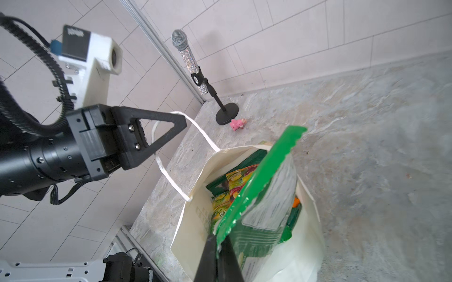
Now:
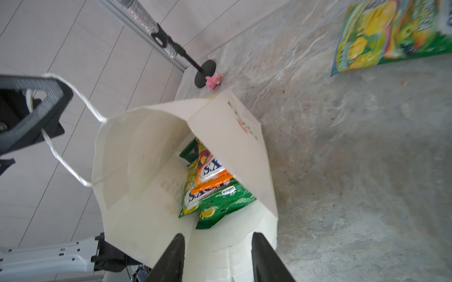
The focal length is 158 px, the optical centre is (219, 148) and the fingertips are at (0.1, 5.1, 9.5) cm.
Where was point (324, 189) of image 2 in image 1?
[347, 249]
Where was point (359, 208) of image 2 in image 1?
[378, 273]
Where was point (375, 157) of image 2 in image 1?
[390, 231]
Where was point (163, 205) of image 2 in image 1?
[198, 230]
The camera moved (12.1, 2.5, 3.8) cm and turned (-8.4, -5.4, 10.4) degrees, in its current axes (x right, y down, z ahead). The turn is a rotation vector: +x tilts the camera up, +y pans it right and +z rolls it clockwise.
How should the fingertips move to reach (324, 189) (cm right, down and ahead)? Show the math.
Match in image 1: (347, 249)
Lens distortion: small
Corrected for the turn = (347, 249) rotated by (8.4, 5.4, -10.4) degrees = (378, 201)
Shift in x = 378 − 324 = 54 px
Pixels from centre = 378 − 219 = 159 px
Depth = (focal length × move right − pixels from centre × move ahead) / shift = (158 × 12.1 − 159 × 3.8) / 54 = (1911.8 − 604.2) / 54 = 1307.6 / 54 = 24.2 cm
Right of the camera ≈ 16.1 cm
Down from the camera ≈ 5.7 cm
Offset = (right, down, depth) − fingertips = (16.1, 5.7, 24.2) − (0.1, 5.1, 9.5) = (16.0, 0.6, 14.7) cm
Between the fingers? no
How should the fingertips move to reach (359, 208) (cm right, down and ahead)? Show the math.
Match in image 1: (378, 273)
Lens distortion: small
Corrected for the turn = (378, 273) rotated by (8.4, 5.4, -10.4) degrees = (413, 219)
Shift in x = 413 − 359 = 54 px
Pixels from centre = 413 − 219 = 194 px
Depth = (focal length × move right − pixels from centre × move ahead) / shift = (158 × 12.1 − 194 × 3.8) / 54 = (1911.8 − 737.2) / 54 = 1174.6 / 54 = 21.8 cm
Right of the camera ≈ 19.3 cm
Down from the camera ≈ 7.6 cm
Offset = (right, down, depth) − fingertips = (19.3, 7.6, 21.8) − (0.1, 5.1, 9.5) = (19.2, 2.5, 12.3) cm
Between the fingers? no
